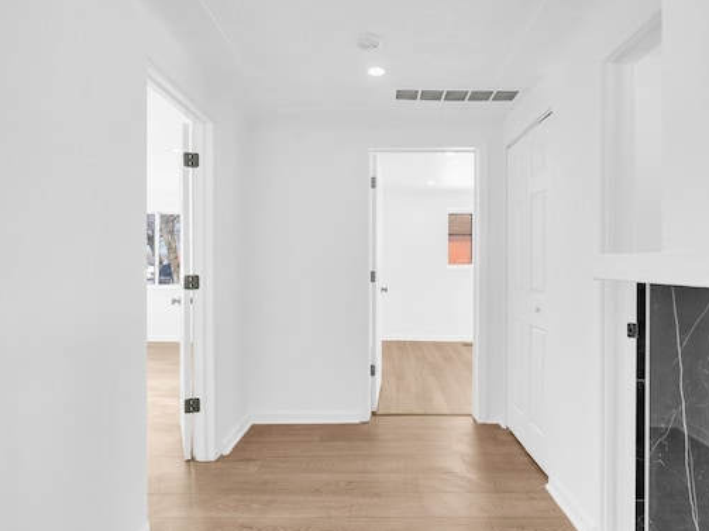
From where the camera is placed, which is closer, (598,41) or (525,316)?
(598,41)

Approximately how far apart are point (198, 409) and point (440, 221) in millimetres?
4973

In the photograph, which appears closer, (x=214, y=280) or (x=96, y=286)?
(x=96, y=286)

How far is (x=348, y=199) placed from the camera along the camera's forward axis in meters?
3.44

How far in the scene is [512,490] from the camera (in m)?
2.35

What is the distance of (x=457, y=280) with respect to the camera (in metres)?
6.86

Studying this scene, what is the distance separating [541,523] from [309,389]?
1883 millimetres

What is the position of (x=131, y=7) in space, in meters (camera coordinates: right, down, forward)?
(-0.91, -1.06, 1.87)

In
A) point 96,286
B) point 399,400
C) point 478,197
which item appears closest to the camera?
point 96,286

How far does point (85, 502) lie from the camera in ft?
5.11

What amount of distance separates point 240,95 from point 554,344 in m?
2.54

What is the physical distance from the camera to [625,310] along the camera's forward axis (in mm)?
1793

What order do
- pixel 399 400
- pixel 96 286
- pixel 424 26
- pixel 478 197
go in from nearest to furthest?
pixel 96 286 → pixel 424 26 → pixel 478 197 → pixel 399 400

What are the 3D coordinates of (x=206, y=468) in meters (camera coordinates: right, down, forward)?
(-0.88, 1.22, 2.70)

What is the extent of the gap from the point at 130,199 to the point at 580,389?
2187 millimetres

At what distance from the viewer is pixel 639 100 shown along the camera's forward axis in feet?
6.15

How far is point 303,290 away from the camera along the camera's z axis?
3454mm

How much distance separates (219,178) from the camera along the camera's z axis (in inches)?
112

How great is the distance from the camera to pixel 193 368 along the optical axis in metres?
2.74

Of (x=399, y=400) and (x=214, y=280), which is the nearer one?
(x=214, y=280)

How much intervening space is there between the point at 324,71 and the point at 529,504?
264 centimetres

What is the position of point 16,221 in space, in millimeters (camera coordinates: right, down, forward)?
(-945, -122, 1293)

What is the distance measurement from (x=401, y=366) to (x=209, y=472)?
2.94 m
